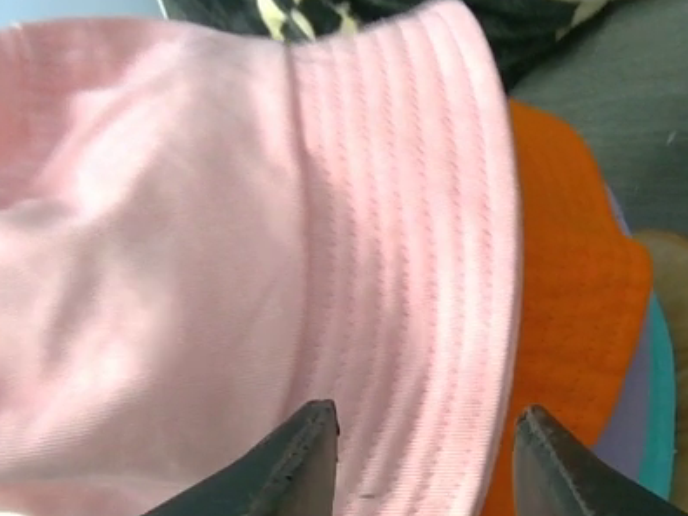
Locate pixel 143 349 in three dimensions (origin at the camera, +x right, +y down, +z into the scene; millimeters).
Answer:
(-42, 20, 164)

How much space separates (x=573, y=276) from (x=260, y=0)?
1.238ft

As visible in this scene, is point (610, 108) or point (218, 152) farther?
point (610, 108)

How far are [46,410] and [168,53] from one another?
9.7 cm

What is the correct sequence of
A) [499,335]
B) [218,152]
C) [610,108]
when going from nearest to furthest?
[499,335] → [218,152] → [610,108]

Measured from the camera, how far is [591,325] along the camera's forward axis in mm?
189

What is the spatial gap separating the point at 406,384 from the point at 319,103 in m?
0.073

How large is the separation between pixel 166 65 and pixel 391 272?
0.268 feet

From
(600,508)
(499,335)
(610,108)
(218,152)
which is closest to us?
(600,508)

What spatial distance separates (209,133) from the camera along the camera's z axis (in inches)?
7.28

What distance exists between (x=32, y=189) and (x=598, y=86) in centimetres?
32.9

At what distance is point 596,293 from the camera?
190mm

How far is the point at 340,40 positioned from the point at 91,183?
7.3cm

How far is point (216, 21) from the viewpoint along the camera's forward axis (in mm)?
575

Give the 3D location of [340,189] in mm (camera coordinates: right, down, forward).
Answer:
(0, -16, 183)

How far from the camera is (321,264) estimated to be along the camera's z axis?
0.179 m

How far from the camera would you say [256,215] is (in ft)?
0.586

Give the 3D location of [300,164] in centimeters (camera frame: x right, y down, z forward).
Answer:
(-1.0, -2.2, 18.4)

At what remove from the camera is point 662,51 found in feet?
1.229

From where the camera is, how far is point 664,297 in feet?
0.900

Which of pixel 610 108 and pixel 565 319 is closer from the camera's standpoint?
pixel 565 319

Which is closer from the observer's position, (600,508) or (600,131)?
(600,508)

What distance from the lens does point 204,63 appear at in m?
0.200
